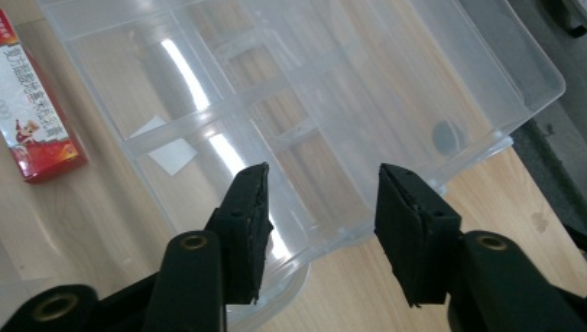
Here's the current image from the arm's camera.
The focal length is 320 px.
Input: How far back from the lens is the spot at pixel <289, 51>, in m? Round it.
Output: Approximately 0.35 m
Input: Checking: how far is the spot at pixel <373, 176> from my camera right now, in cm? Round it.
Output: Approximately 34 cm
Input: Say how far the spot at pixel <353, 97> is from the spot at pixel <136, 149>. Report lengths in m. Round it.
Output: Approximately 0.23 m
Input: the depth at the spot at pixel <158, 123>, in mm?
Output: Approximately 296 mm
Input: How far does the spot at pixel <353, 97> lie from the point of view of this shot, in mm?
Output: Approximately 360 mm
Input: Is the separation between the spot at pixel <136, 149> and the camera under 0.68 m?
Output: Yep
